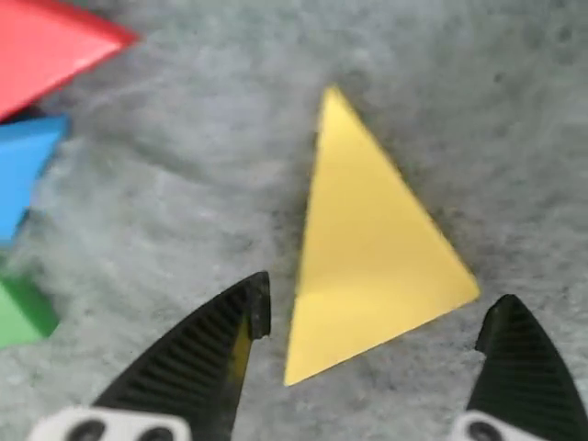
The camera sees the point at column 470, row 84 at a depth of 0.095 m.
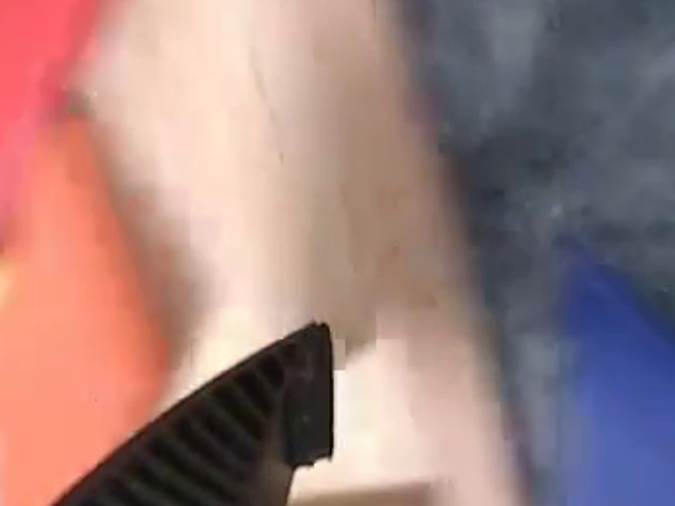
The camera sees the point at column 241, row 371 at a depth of 0.110 m.
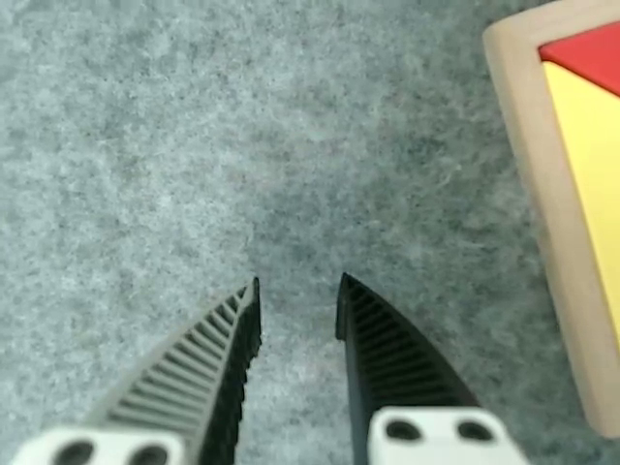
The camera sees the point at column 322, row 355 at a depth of 0.126 m.
